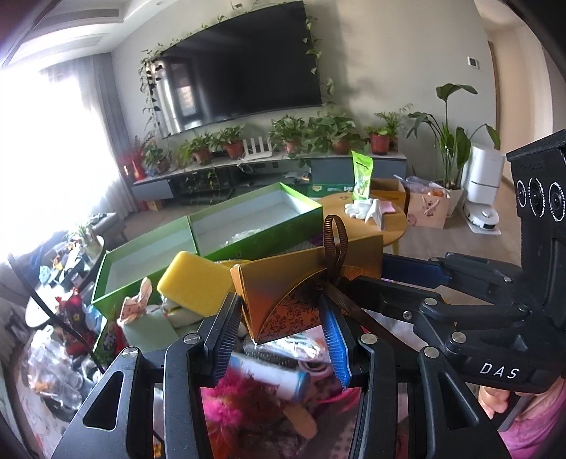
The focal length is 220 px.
Q: In terms of depth, which comes first from the camera: point (207, 270) or point (284, 61)?
A: point (207, 270)
Q: In terms of depth, which comes first from the camera: point (110, 345) or point (422, 171)?
A: point (110, 345)
Q: In terms of depth, which comes first from the camera: point (394, 129) or point (325, 284)?
A: point (325, 284)
Q: What's the range from the camera to point (174, 79)? Measure in inches.
A: 57.6
